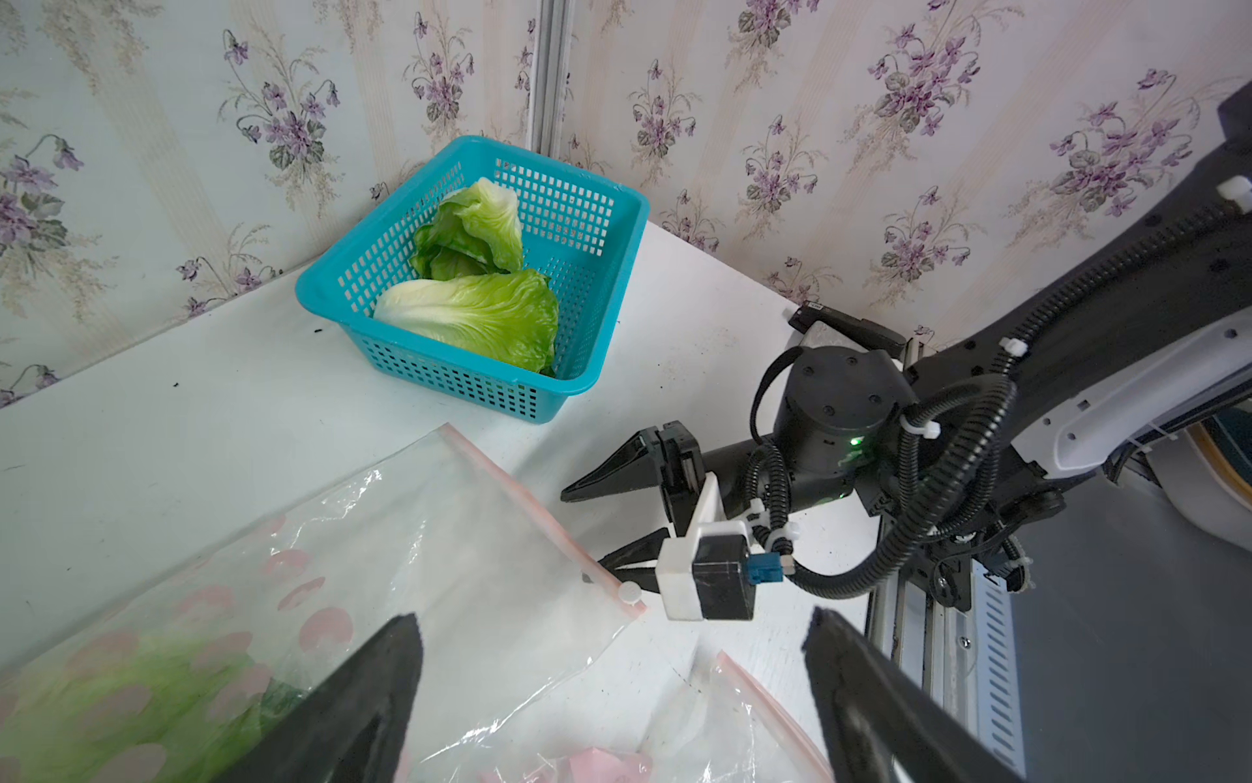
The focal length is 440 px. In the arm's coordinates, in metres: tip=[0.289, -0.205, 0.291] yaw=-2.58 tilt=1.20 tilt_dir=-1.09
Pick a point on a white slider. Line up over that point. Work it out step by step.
White slider: pixel (630, 592)
Spot straight below the gripper: (541, 745)
Offset right in the picture ≈ 0.051 m
Offset up in the picture ≈ 0.080 m
Picture right, in the arm's axes = (cos(yaw), sin(yaw)) = (cos(-2.58), sin(-2.58)) = (-0.846, -0.533)
Picture up, in the arm's axes = (-sin(yaw), cos(yaw)) = (0.533, -0.846)
Move = offset right · picture right + offset up · picture up = 0.051 · (-0.846, -0.533) + 0.080 · (0.533, -0.846) = (-0.001, -0.095) m
New position = tip + move = (0.289, -0.205) + (-0.001, -0.095) = (0.288, -0.300) m
Length of the move = √((-0.001)² + (-0.095)²) = 0.095 m
Already lined up (within 0.02 m)? 0.095 ≥ 0.02, so no
